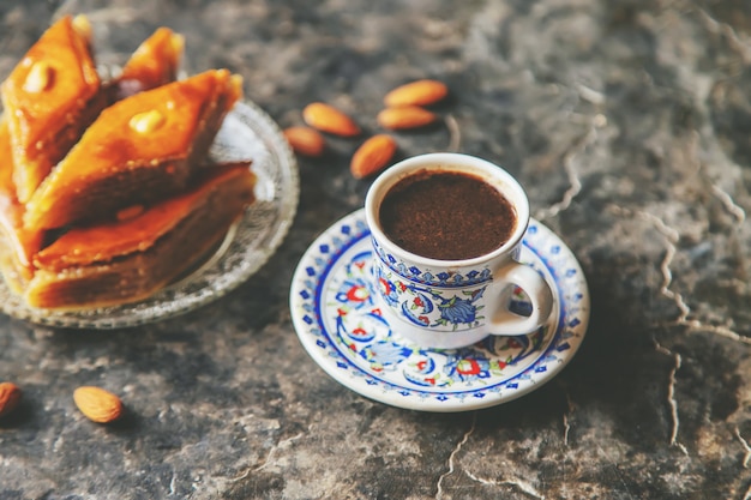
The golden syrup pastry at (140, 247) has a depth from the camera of 45.3 cm.
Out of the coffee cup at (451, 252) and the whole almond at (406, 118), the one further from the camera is the whole almond.
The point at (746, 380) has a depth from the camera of 43.5 cm.
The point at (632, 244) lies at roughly 48.8 cm from the camera.
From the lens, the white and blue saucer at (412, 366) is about 42.7 cm away.
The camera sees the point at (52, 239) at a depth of 46.2 cm.
